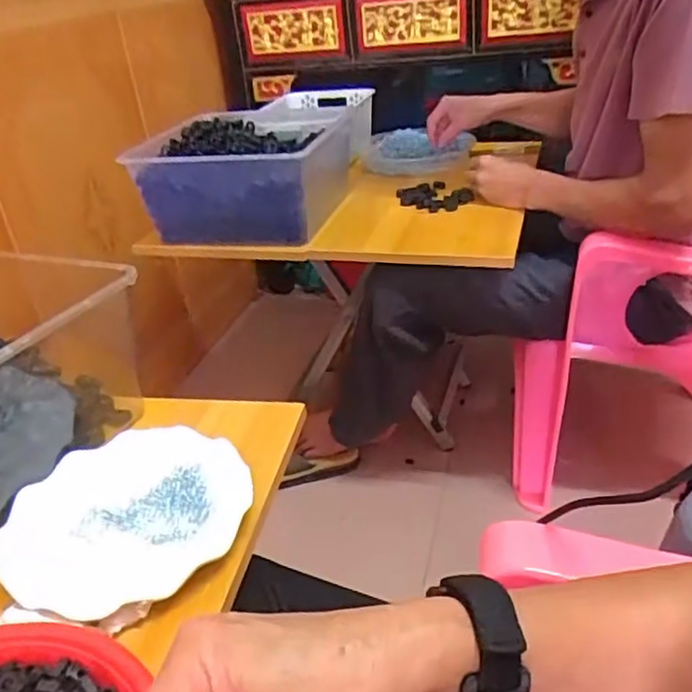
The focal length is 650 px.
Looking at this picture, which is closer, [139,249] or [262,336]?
[139,249]

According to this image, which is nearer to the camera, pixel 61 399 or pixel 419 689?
pixel 419 689

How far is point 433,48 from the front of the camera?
1.626 metres

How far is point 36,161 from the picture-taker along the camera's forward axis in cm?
129.8

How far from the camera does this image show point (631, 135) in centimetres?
92.4

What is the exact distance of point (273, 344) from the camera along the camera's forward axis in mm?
1926

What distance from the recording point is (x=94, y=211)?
1.412m

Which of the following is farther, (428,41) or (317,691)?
(428,41)

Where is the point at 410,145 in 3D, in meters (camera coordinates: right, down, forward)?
(0.138, -0.427, 1.385)

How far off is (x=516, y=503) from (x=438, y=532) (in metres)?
0.158

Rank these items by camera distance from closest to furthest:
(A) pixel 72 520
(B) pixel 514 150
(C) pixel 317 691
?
(C) pixel 317 691
(A) pixel 72 520
(B) pixel 514 150

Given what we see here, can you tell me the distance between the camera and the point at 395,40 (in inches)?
64.64

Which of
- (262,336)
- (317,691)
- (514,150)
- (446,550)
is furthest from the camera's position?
(262,336)

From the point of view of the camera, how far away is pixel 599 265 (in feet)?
2.960

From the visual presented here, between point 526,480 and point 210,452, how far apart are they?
79.1 centimetres

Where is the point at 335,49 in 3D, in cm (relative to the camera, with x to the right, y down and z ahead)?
(-2.7, -75.6, 166.6)

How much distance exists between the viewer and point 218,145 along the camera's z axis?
1160 mm

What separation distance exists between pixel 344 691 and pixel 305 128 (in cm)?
111.0

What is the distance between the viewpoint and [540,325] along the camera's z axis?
3.319ft

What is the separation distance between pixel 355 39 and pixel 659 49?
99.4cm

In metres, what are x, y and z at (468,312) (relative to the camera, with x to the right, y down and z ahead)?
(0.186, -0.050, 0.992)

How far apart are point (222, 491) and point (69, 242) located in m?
1.120

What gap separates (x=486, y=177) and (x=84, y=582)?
0.846 m
